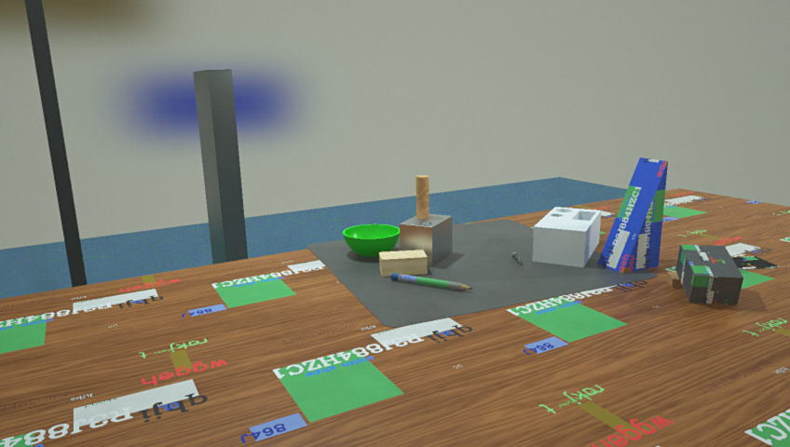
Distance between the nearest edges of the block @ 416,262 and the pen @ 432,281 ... 0.5 inches
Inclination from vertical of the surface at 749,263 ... 90°
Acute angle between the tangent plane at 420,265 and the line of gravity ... 0°
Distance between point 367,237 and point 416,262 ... 6.5 inches
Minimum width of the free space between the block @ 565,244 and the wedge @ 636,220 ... 0.6 inches
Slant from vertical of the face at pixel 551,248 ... 0°
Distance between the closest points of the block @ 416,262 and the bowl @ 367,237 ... 1.4 inches
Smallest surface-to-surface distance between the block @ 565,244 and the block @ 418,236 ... 5.0 inches
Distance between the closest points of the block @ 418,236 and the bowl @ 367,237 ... 0.7 inches
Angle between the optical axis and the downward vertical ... 76°
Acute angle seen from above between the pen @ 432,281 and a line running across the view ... 27°
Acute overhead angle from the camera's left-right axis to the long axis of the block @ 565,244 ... 63°
